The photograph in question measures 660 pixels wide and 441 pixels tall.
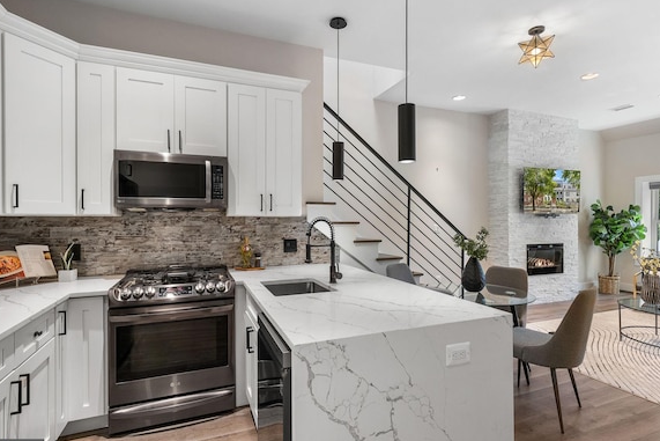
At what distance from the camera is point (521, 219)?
553 cm

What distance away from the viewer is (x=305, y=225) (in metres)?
3.44

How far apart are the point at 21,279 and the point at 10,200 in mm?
643

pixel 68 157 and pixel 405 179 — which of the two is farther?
pixel 405 179

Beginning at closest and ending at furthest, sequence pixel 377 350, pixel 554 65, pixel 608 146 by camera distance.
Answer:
pixel 377 350 < pixel 554 65 < pixel 608 146

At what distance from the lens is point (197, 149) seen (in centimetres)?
279

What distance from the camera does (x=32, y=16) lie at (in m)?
2.65

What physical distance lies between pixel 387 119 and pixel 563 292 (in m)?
4.20

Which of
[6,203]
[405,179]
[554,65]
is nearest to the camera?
[6,203]

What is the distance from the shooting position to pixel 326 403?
1.32m

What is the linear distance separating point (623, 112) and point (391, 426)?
21.6ft

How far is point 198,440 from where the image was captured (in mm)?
2263

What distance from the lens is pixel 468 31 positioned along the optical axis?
10.3ft

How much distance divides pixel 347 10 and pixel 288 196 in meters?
1.61

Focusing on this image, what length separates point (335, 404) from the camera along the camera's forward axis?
4.39 ft

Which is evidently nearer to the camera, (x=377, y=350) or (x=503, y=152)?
(x=377, y=350)

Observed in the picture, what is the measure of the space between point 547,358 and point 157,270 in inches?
117

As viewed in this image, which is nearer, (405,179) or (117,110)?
(117,110)

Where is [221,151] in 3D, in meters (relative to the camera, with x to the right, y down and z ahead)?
(-0.89, -0.57, 2.85)

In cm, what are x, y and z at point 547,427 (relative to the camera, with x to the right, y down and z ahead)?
(149, 142, 237)

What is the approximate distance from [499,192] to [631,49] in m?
2.50

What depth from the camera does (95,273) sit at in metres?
2.80

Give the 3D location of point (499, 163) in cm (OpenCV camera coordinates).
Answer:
(274, -92, 557)
